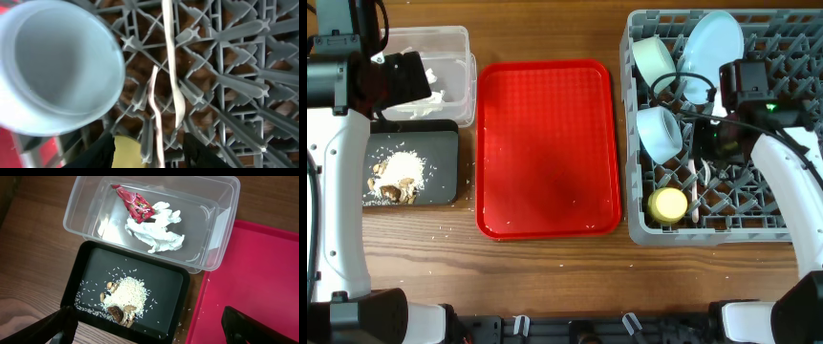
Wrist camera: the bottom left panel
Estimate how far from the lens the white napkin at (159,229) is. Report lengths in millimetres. Depth: 344 millimetres.
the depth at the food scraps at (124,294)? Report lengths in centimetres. Maybe 37.3 centimetres.
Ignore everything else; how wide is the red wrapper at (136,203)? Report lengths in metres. My estimate is 0.046 metres.
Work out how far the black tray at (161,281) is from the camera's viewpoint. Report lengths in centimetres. Somewhere near 37.2 centimetres.
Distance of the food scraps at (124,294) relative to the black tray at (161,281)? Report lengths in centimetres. My estimate is 9.4 centimetres.
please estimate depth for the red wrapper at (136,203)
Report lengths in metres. Roughly 0.375 metres from the viewpoint.
